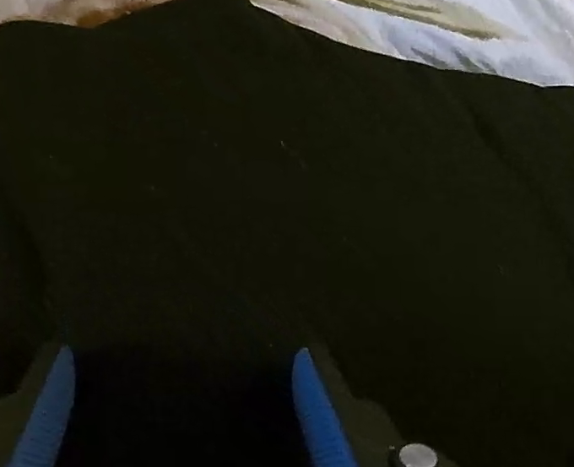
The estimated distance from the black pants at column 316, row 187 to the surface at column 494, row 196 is 78 millimeters.
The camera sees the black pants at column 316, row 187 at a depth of 164 millimeters.
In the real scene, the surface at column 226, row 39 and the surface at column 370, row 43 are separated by 113 millimeters, point to point.
